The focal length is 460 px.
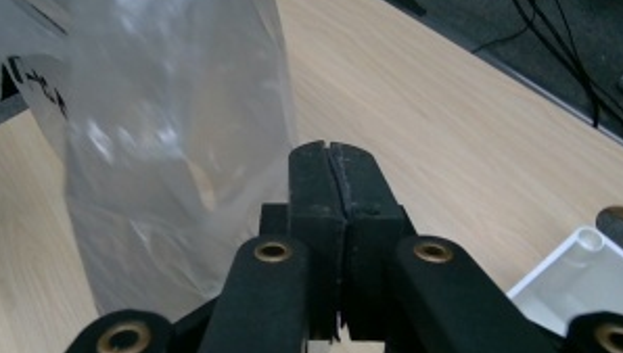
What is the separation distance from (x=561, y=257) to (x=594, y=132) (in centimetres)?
21.2

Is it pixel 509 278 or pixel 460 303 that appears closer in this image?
pixel 460 303

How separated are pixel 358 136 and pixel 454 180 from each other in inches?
4.25

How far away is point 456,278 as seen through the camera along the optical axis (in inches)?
2.63

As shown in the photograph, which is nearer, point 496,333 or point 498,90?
point 496,333

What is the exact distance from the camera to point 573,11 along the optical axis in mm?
1591

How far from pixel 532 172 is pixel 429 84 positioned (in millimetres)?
148

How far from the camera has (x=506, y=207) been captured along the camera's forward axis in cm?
44.0

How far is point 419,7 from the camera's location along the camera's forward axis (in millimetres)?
1658

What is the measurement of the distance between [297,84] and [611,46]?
1398mm

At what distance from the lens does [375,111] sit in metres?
0.511

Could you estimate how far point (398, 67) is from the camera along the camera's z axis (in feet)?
1.789

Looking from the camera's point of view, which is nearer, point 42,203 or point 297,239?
point 297,239

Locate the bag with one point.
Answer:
[159, 80]

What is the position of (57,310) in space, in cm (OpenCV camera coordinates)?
(-22.9, 12.1, 40.3)

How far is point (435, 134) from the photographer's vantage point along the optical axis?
48.9 cm

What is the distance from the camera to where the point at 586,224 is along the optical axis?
1.403ft

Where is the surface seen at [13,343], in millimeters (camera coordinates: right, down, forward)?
(-260, 146, 389)
